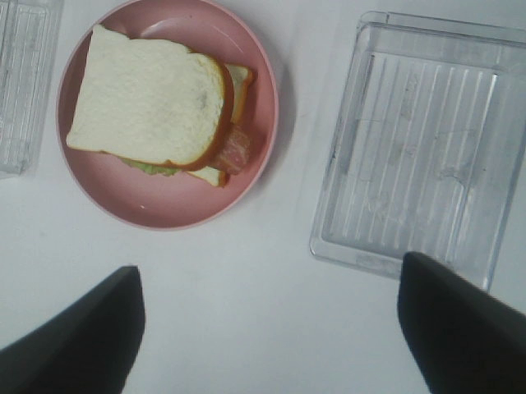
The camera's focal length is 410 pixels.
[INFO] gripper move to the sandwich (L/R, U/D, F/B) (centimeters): left by 8, then up by 2, then forward by 23
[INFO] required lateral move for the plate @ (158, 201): left
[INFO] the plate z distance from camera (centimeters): 38
